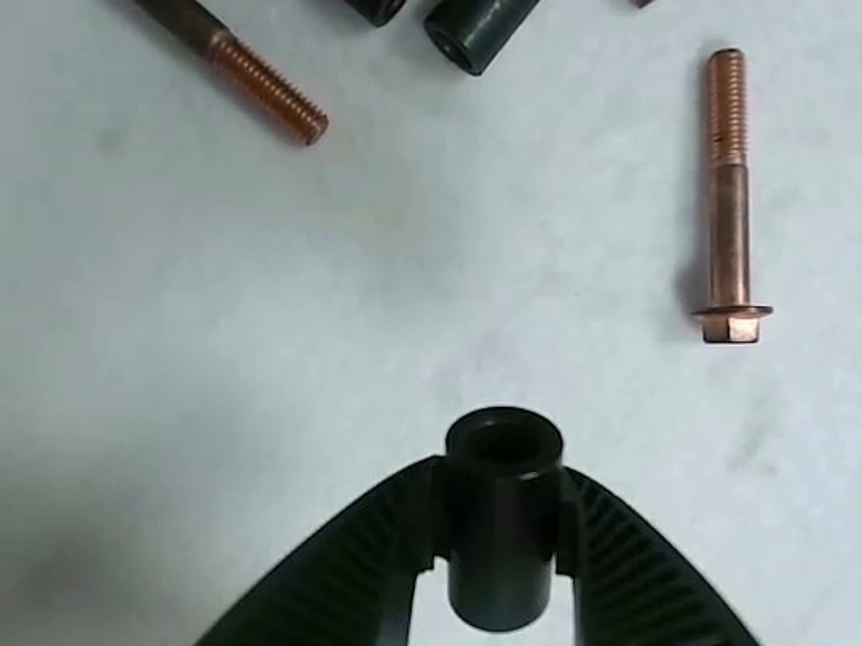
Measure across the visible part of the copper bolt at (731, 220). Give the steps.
Real size: about 7.3 cm
Edge pixels: (731, 48), (731, 342)
Size in pixels = 342 - 48 = 294 px
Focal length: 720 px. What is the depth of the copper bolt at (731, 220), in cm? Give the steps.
Distance from the camera = focal length * real size / size in pixels = 720 * 7.3 / 294 = 17.9 cm
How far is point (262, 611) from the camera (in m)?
0.093
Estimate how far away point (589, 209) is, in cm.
18.7
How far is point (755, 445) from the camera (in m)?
0.201
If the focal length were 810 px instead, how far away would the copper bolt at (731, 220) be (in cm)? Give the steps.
Distance from the camera = focal length * real size / size in pixels = 810 * 7.3 / 294 = 20.1 cm
